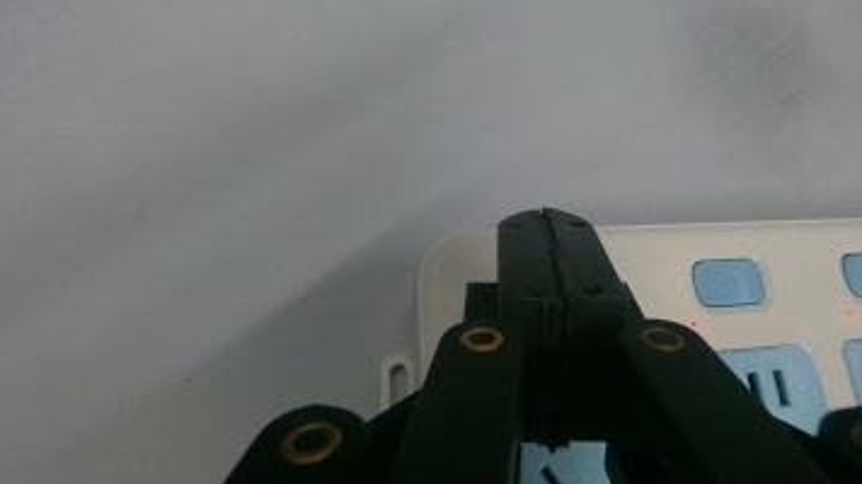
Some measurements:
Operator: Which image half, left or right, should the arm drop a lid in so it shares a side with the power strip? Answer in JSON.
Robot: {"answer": "right"}
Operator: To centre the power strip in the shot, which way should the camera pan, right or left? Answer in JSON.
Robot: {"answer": "right"}
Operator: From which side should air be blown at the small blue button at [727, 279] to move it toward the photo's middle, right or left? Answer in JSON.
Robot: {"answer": "right"}
